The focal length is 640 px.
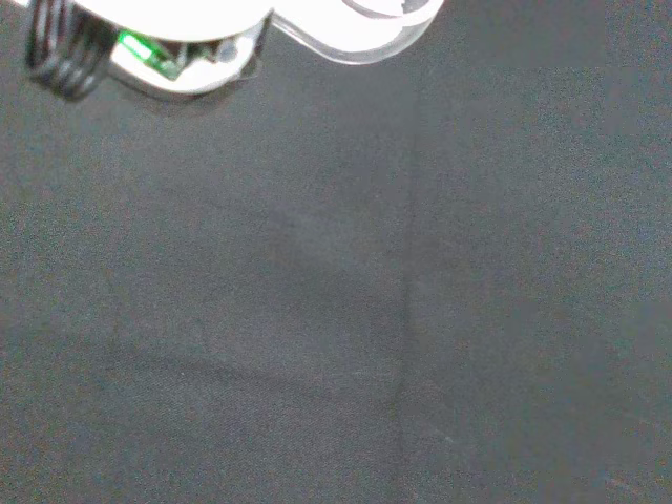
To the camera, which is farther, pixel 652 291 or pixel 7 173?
pixel 652 291

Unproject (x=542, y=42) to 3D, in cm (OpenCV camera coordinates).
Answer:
(12.5, -13.0, 39.8)

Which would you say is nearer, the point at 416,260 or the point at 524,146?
the point at 416,260

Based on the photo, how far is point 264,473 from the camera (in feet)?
0.79

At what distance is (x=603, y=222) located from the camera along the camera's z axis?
0.36 meters

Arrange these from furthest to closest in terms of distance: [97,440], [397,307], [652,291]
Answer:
[652,291] → [397,307] → [97,440]

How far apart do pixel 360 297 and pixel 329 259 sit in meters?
0.02

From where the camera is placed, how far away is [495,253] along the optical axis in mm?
323

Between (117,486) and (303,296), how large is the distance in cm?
10.1

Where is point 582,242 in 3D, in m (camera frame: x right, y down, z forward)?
(0.132, -0.006, 0.350)

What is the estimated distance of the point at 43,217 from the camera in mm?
242

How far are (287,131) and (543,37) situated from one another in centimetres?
19.7

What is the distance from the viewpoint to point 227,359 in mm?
250

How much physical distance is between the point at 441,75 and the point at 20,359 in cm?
25.0

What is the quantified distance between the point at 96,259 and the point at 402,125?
0.543 ft

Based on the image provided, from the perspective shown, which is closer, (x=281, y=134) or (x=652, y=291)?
(x=281, y=134)

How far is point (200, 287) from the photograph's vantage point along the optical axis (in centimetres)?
25.6

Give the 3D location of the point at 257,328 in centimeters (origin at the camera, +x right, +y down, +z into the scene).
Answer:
(-3.3, 3.1, 26.0)

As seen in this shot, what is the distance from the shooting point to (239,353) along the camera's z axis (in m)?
0.25

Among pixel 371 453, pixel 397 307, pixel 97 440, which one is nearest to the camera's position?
pixel 97 440

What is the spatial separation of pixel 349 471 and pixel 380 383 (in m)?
0.04

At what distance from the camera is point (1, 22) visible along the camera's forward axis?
10.32 inches

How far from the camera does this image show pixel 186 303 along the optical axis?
0.25m
